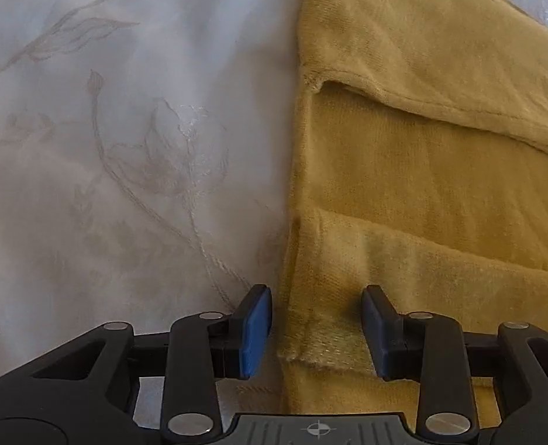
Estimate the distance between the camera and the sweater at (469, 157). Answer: 0.20 m
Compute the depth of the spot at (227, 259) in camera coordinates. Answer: 0.16 m
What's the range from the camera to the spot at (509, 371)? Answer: 0.08 m
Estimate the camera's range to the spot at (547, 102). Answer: 0.23 m
